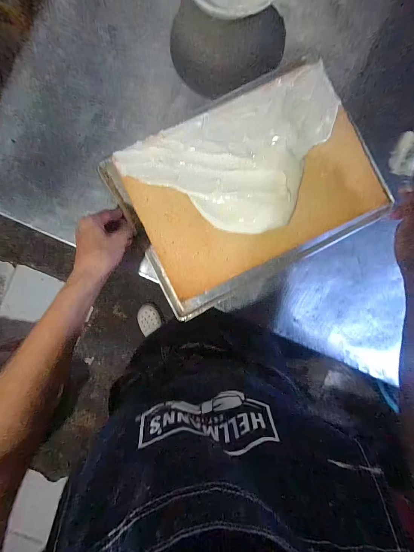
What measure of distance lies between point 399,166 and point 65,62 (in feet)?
1.841

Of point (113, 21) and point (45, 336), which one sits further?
point (113, 21)

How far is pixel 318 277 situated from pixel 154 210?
325 mm

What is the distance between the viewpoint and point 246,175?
1.503ft

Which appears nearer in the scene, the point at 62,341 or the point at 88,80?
the point at 62,341

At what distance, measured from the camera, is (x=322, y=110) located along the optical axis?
0.459 meters

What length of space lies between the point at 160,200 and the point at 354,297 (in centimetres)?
40.5

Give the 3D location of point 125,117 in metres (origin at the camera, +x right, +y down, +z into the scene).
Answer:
(-0.144, -0.280, 0.478)

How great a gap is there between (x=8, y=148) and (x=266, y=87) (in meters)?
0.453

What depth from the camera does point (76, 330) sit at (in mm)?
351

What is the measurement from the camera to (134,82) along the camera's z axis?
47.7 cm

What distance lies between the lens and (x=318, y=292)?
0.517 meters

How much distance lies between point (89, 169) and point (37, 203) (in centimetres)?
10.7

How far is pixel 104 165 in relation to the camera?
468mm

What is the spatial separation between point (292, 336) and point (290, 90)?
434mm

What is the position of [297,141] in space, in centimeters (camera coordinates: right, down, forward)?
(15.4, -23.0, 46.0)

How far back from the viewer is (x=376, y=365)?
524mm

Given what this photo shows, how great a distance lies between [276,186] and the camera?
456 mm

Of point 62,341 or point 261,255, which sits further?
point 261,255

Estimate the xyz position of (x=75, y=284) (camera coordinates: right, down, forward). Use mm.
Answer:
(-172, 11, 353)

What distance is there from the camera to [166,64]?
1.580ft
